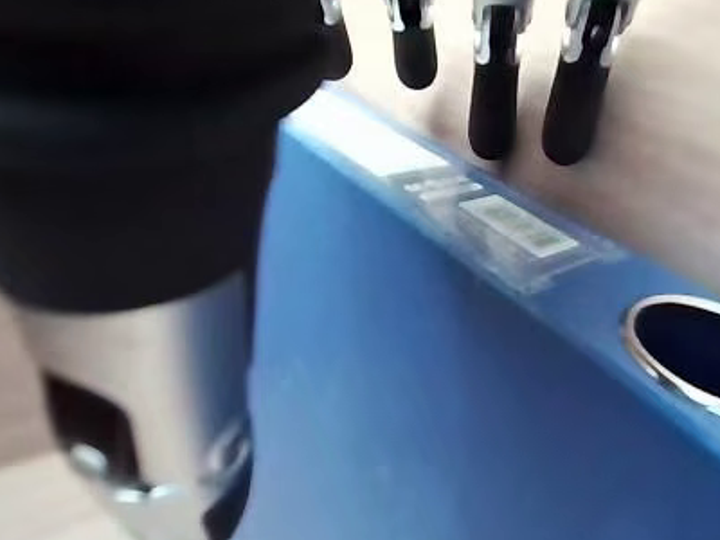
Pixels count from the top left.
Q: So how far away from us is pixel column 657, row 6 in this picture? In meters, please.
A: Somewhere near 0.138 m.
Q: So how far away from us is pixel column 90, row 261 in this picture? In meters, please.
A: Somewhere near 0.062 m.
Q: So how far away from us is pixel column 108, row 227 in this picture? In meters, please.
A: Somewhere near 0.060 m.
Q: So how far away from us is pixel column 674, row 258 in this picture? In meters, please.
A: Somewhere near 0.142 m.
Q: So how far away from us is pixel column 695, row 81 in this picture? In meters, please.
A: Somewhere near 0.133 m.
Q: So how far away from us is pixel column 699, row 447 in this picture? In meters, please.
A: Somewhere near 0.078 m.
